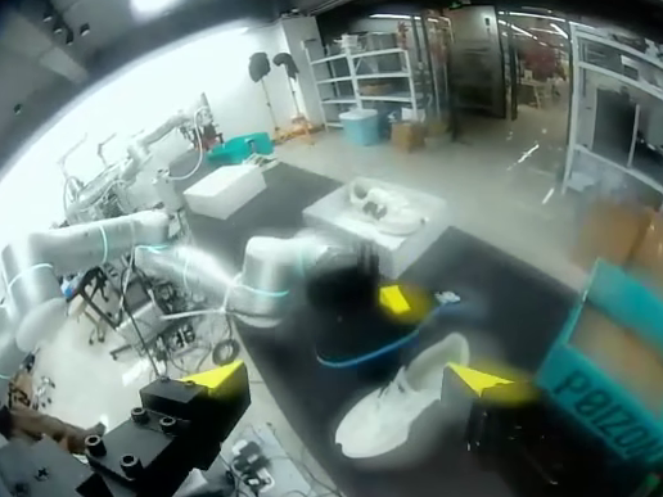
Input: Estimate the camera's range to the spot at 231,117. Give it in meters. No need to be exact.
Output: Around 4.0m.
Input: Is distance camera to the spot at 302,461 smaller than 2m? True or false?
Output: True.
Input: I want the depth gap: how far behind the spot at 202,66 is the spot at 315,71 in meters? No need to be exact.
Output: Around 1.1m.
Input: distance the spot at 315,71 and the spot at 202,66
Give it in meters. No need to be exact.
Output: Around 2.1m.
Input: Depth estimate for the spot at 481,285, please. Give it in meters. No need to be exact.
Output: Around 0.6m.
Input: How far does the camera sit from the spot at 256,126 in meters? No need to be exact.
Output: Around 4.4m.
